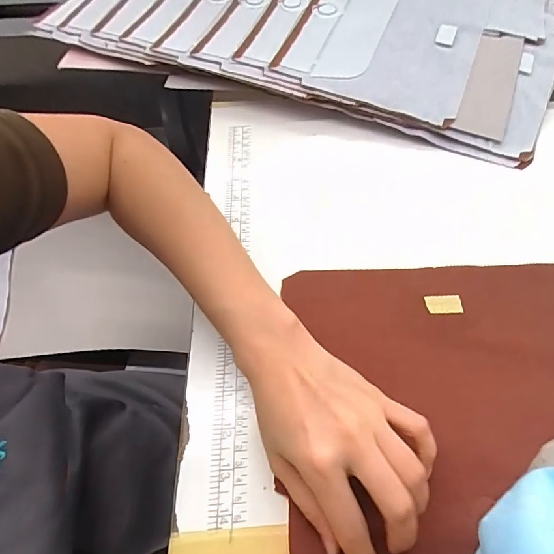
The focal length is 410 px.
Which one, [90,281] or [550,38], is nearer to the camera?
[550,38]

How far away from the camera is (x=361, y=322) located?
0.312 m

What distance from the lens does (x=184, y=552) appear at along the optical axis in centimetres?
24.9

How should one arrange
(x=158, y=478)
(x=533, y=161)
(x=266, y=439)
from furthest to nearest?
(x=158, y=478), (x=533, y=161), (x=266, y=439)

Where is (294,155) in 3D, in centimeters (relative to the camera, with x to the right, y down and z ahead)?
(2.1, -13.5, 45.1)

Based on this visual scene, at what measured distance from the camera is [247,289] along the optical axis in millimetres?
282

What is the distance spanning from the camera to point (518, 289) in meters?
0.297

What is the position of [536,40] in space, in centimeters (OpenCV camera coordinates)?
(29.0, -26.5, 42.3)

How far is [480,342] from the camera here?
29.0cm

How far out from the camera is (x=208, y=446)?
0.279 meters

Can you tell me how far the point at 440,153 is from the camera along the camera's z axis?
389 millimetres

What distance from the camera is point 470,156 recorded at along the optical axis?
38.0 cm

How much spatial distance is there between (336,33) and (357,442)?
40.9 centimetres

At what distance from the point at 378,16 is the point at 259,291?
35.1cm

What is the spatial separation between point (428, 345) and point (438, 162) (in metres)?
0.198

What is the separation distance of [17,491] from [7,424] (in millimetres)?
35

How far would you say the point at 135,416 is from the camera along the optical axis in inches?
17.96

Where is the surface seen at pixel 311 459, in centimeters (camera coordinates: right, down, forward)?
(1.9, 9.5, 21.6)

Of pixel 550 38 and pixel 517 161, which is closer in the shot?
pixel 517 161

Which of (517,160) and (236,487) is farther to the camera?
(517,160)

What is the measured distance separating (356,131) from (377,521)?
0.338 metres

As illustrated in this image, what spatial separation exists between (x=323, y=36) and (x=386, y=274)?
0.295 meters

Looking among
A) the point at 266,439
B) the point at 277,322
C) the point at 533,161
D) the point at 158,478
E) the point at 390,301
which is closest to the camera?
the point at 266,439
